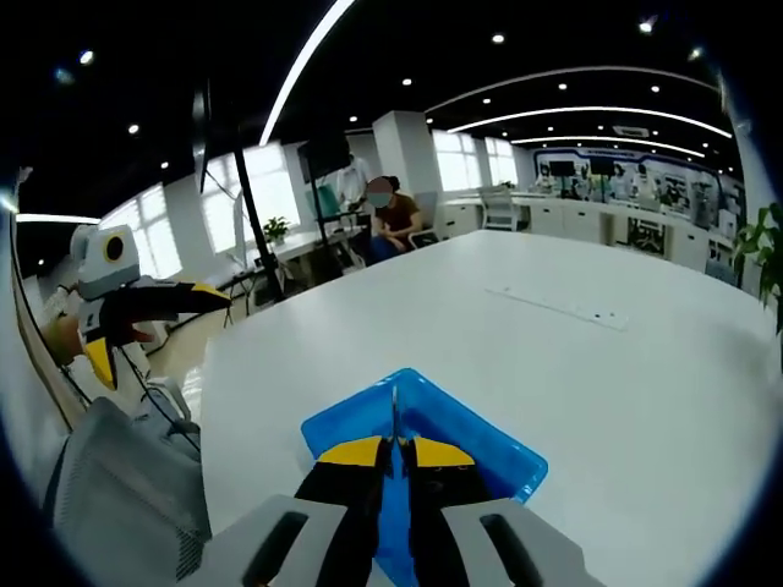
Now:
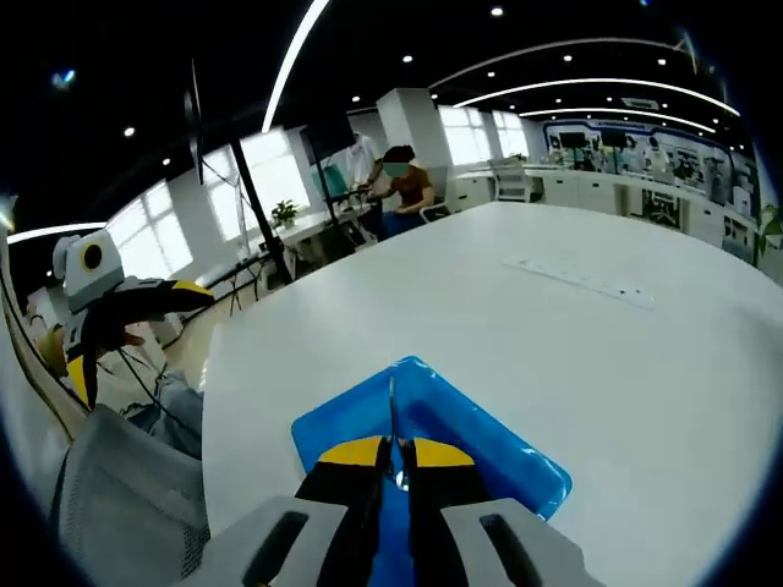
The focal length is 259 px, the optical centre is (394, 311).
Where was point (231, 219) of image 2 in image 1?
[223, 231]
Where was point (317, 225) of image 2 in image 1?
[307, 245]
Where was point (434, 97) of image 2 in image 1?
[429, 121]
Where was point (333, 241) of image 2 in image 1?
[322, 262]
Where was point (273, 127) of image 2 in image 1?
[271, 141]
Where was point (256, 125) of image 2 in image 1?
[254, 137]
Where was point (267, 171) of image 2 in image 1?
[260, 186]
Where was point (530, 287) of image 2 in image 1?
[513, 312]
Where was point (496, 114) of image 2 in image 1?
[488, 141]
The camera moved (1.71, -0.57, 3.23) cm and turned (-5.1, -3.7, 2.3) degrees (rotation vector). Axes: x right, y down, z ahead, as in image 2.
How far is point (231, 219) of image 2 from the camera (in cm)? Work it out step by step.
Same point in image 1: (223, 231)
Lens distortion: too large to triangulate
Depth by eye ≈ 330.2 cm
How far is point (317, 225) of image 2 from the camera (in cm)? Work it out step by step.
Same point in image 1: (307, 245)
Lens distortion: small
Without the rotation = (307, 245) rotated by (5.1, 3.7, -2.3) degrees = (320, 225)
Disparity in x = 320 - 317 = 3 px, too small to triangulate
Depth by eye ≈ 197.0 cm
